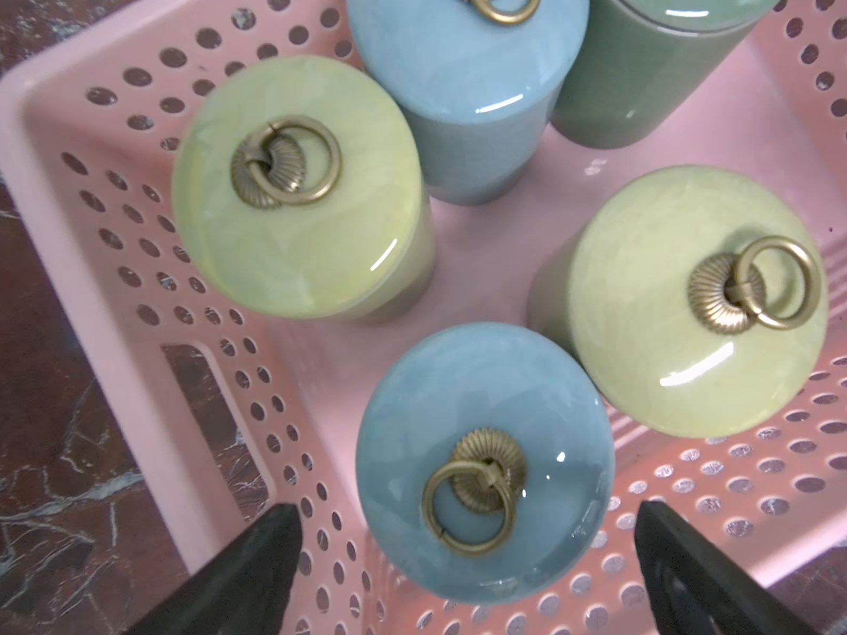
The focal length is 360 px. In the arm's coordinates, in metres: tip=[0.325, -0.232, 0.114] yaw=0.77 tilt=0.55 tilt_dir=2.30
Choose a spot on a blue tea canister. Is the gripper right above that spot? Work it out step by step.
Blue tea canister: pixel (485, 462)
Going straight down, the gripper lands at: (467, 514)
Error right in the image ≈ 0.005 m
Error up in the image ≈ 0.014 m
Image right, in the arm's axes = (cos(yaw), sin(yaw)) = (cos(0.77), sin(0.77)) = (0.718, 0.696)
Image up, in the arm's axes = (-sin(yaw), cos(yaw)) = (-0.696, 0.718)
Move = error right × image right + error up × image up = 0.005 × (0.718, 0.696) + 0.014 × (-0.696, 0.718) = (-0.006, 0.014) m
Target = tip + move = (0.325, -0.232) + (-0.006, 0.014) = (0.319, -0.218) m
Distance to move = √((-0.006)² + 0.014²) = 0.015 m
Lined up (within 0.02 m)? 0.015 < 0.02, so yes
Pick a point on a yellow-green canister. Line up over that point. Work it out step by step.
Yellow-green canister: pixel (697, 302)
Going straight down, the gripper lands at: (467, 514)
Error right in the image ≈ 0.066 m
Error up in the image ≈ 0.055 m
Image right, in the arm's axes = (cos(yaw), sin(yaw)) = (cos(0.77), sin(0.77)) = (0.718, 0.696)
Image up, in the arm's axes = (-sin(yaw), cos(yaw)) = (-0.696, 0.718)
Move = error right × image right + error up × image up = 0.066 × (0.718, 0.696) + 0.055 × (-0.696, 0.718) = (0.009, 0.085) m
Target = tip + move = (0.325, -0.232) + (0.009, 0.085) = (0.334, -0.147) m
Distance to move = √(0.009² + 0.085²) = 0.085 m
Already lined up (within 0.02 m)? 0.085 ≥ 0.02, so no
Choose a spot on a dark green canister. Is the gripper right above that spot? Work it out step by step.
Dark green canister: pixel (646, 66)
Going straight down, the gripper lands at: (467, 514)
Error right in the image ≈ 0.069 m
Error up in the image ≈ 0.143 m
Image right, in the arm's axes = (cos(yaw), sin(yaw)) = (cos(0.77), sin(0.77)) = (0.718, 0.696)
Image up, in the arm's axes = (-sin(yaw), cos(yaw)) = (-0.696, 0.718)
Move = error right × image right + error up × image up = 0.069 × (0.718, 0.696) + 0.143 × (-0.696, 0.718) = (-0.050, 0.151) m
Target = tip + move = (0.325, -0.232) + (-0.050, 0.151) = (0.275, -0.081) m
Distance to move = √((-0.050)² + 0.151²) = 0.159 m
Lined up (within 0.02 m)? 0.159 ≥ 0.02, so no
